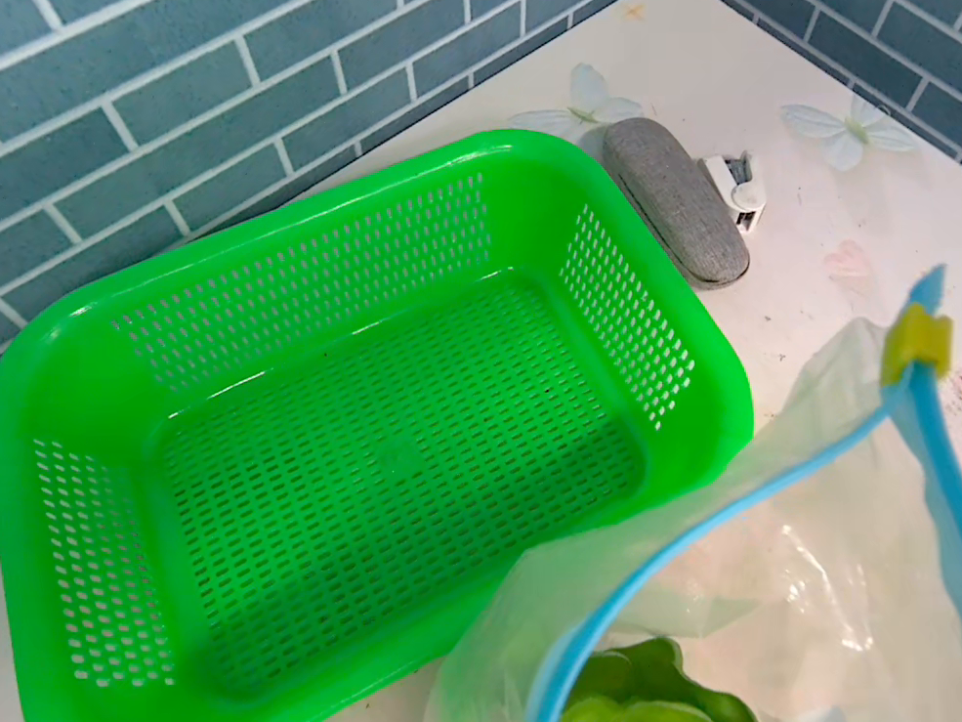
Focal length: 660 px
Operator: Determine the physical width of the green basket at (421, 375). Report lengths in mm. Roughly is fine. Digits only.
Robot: 257
